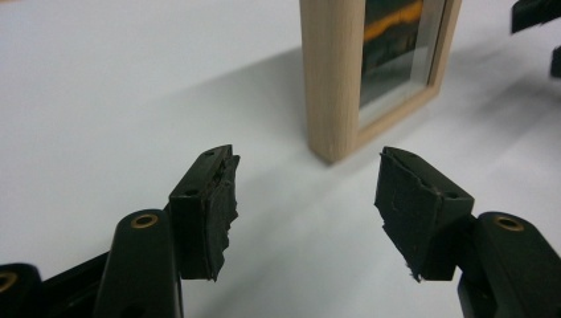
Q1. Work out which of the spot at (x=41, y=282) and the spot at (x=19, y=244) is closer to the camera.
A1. spot at (x=41, y=282)

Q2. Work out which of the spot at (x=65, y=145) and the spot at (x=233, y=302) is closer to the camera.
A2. spot at (x=233, y=302)

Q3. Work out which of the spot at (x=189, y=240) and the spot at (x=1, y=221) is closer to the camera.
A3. spot at (x=189, y=240)

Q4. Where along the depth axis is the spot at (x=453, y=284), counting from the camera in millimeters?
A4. 159

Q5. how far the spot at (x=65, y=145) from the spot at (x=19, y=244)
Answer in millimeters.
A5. 61

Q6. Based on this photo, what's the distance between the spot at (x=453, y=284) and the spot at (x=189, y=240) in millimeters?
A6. 155

